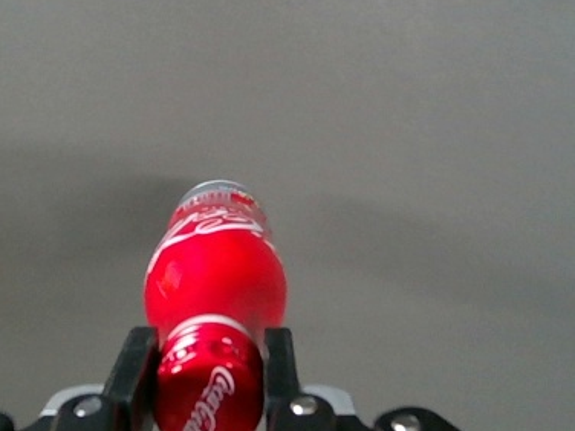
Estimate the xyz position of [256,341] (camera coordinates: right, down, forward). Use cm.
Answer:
(-0.8, 3.3, 15.7)

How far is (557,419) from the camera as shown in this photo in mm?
498

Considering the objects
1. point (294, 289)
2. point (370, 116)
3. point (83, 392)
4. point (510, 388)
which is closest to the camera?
point (83, 392)

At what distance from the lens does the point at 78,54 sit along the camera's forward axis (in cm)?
38.9

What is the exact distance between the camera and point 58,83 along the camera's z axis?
0.394 m

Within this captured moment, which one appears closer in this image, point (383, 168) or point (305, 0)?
point (305, 0)

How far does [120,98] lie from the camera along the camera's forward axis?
400 mm

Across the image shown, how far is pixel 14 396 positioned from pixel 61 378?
0.042m

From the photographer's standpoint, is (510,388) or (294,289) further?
(510,388)

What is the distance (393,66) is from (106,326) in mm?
286

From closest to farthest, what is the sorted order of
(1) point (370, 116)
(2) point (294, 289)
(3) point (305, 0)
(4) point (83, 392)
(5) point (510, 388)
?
(4) point (83, 392) → (3) point (305, 0) → (1) point (370, 116) → (2) point (294, 289) → (5) point (510, 388)

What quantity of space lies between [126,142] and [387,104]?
0.187 m

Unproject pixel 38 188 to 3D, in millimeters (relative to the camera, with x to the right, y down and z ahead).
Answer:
(-180, -19, 414)

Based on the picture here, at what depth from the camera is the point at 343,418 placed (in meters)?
0.115

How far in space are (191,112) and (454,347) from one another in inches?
10.58

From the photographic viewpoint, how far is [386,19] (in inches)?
15.72

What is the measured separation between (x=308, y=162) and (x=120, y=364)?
30.6 centimetres

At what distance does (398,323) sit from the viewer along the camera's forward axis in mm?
465

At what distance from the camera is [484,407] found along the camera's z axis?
0.490 metres

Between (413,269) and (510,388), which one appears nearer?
(413,269)

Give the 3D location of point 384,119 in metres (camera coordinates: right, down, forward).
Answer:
(0.068, -0.068, 0.419)

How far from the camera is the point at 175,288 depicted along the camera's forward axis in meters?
0.166

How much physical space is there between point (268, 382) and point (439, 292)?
356 mm
